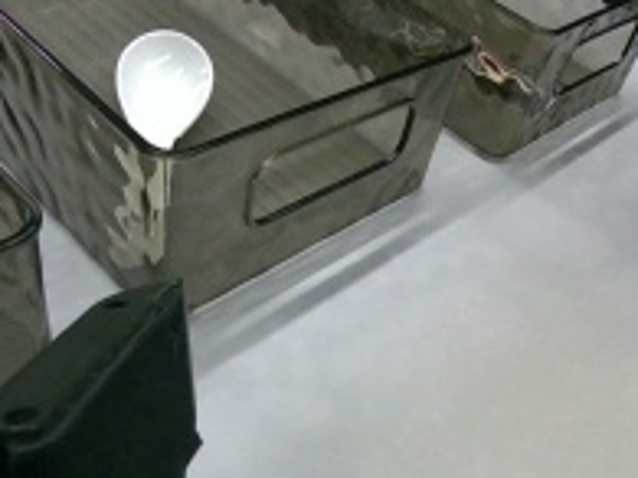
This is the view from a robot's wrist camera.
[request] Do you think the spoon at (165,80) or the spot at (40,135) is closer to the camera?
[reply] The spot at (40,135), by the look of it.
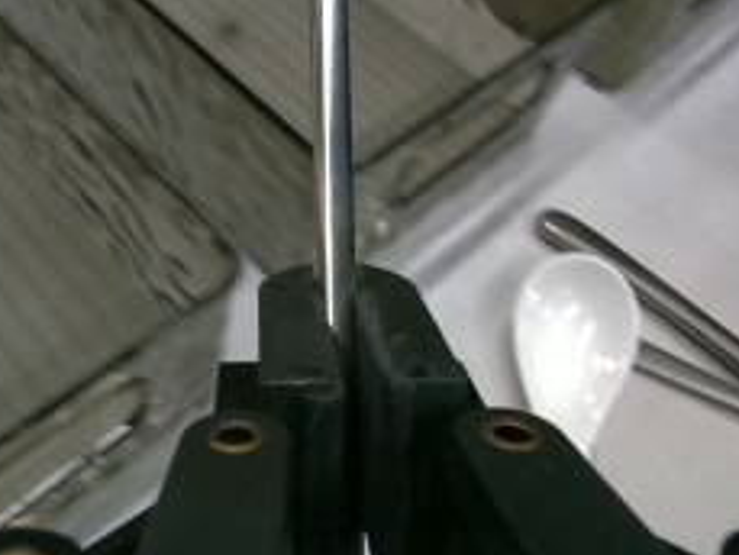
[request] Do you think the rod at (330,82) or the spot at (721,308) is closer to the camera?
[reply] The rod at (330,82), by the look of it.
